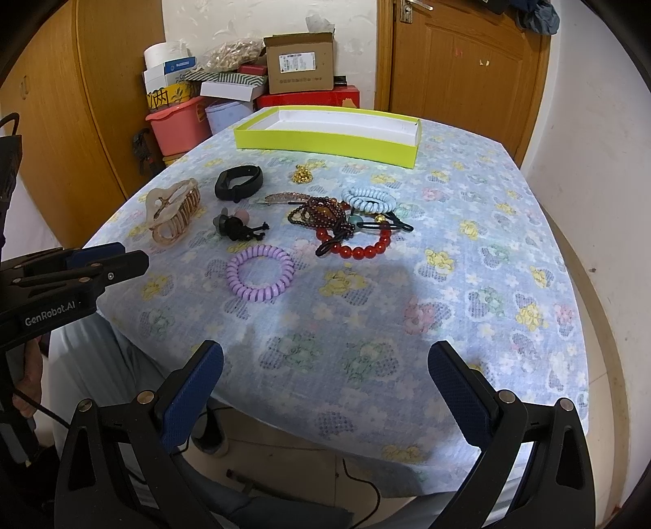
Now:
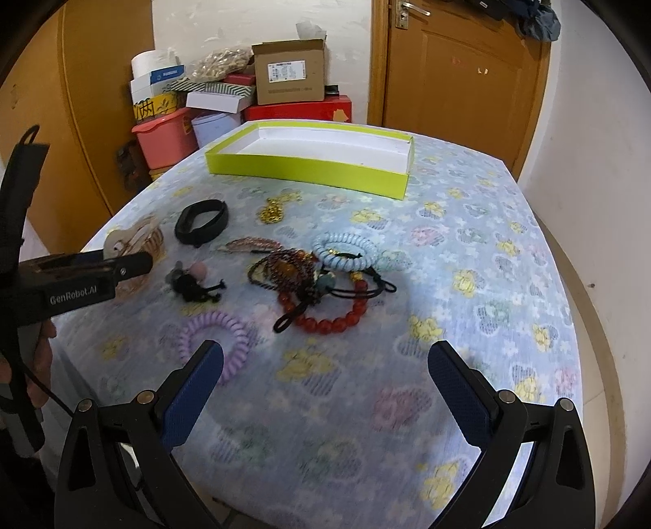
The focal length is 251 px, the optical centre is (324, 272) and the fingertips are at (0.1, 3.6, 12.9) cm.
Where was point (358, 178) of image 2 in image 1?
[374, 151]
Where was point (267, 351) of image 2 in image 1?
[310, 274]
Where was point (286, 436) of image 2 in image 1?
[331, 340]
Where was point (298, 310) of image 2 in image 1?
[334, 240]
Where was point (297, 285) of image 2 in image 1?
[333, 222]
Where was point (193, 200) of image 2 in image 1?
[227, 167]
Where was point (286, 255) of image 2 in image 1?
[321, 201]
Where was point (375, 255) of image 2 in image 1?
[395, 204]
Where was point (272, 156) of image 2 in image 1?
[298, 132]
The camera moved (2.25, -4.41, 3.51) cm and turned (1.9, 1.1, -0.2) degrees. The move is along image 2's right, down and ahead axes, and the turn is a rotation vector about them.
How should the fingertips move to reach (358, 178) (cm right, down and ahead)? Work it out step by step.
Match in image 1: (374, 151)
Lens distortion: too large to triangulate
Estimated depth ≈ 26.2 cm
Right of the camera ≈ 3.7 cm
Down from the camera ≈ -10.4 cm
From the fingertips = (right, down, depth) - fingertips = (3.7, -10.4, 26.2) - (0.1, 3.6, 12.9) = (3.6, -14.0, 13.3) cm
Between the fingers? no
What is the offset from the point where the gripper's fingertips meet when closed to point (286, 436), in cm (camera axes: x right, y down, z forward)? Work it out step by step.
Match in image 1: (331, 340)
Lens distortion: too large to triangulate
Estimated depth ≈ 11.7 cm
Right of the camera ≈ -2.1 cm
Down from the camera ≈ 9.1 cm
From the fingertips = (right, down, depth) - fingertips = (-2.1, 9.1, 11.7) - (0.1, 3.6, 12.9) = (-2.2, 5.5, -1.2) cm
Between the fingers? no
